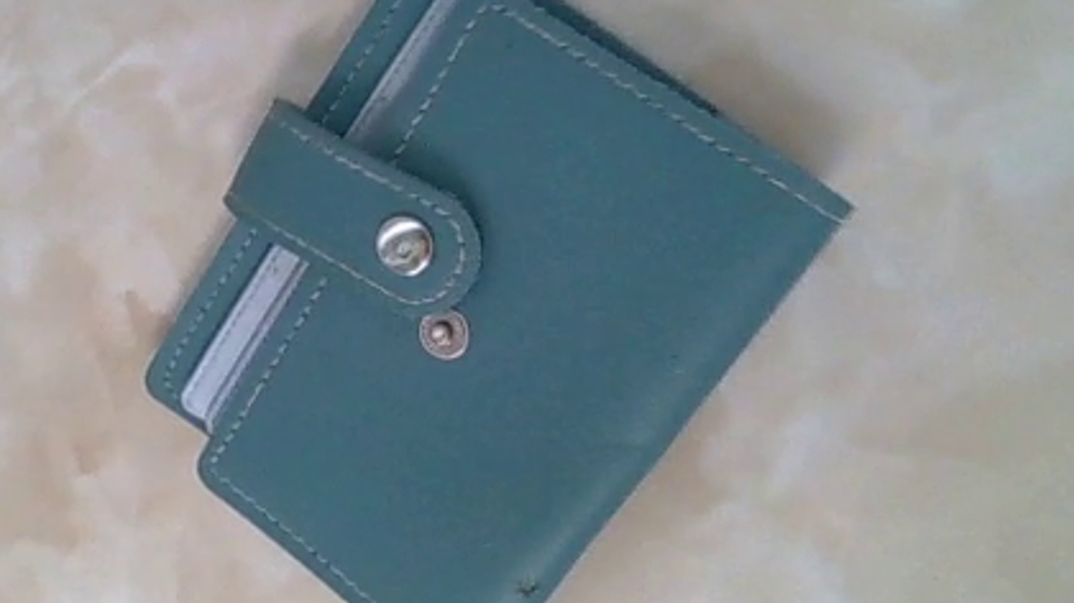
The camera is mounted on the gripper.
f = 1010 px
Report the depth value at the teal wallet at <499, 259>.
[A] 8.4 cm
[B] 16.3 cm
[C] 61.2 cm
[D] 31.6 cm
B
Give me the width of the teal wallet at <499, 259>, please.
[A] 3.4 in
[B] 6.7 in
A
